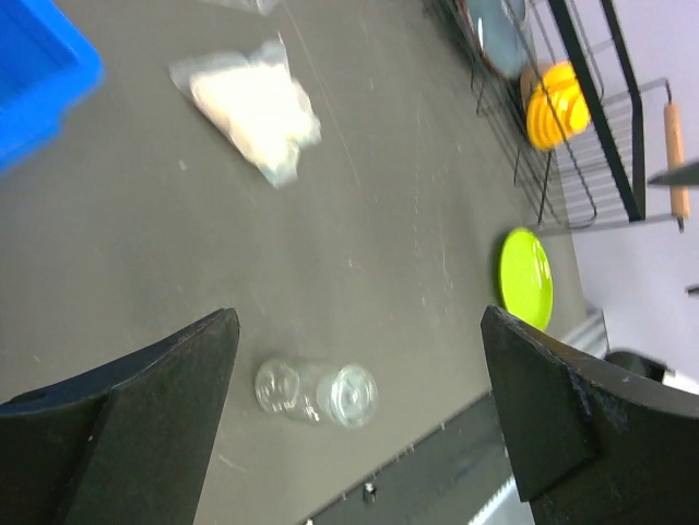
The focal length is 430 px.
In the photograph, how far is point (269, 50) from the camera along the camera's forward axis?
1.187 ft

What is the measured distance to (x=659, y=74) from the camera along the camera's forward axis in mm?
710

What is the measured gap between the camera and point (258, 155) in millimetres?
318

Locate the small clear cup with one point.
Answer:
(317, 392)

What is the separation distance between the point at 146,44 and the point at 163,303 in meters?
0.181

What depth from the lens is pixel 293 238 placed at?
359 mm

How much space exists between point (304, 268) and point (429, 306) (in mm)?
173

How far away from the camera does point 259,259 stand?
1.101 ft

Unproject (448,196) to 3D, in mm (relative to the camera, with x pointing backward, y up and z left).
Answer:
(-524, 82, -114)

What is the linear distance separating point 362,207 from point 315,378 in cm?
18.9

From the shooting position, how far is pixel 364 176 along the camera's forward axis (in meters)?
0.428

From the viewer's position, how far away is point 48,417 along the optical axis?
61 mm

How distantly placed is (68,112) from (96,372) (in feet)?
0.771

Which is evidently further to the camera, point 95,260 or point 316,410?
point 316,410

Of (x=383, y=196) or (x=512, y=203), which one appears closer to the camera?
(x=383, y=196)

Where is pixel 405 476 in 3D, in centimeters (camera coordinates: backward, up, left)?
(-41.2, -20.7, -4.9)

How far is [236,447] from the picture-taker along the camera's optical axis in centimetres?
30.4

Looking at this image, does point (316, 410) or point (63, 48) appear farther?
point (316, 410)
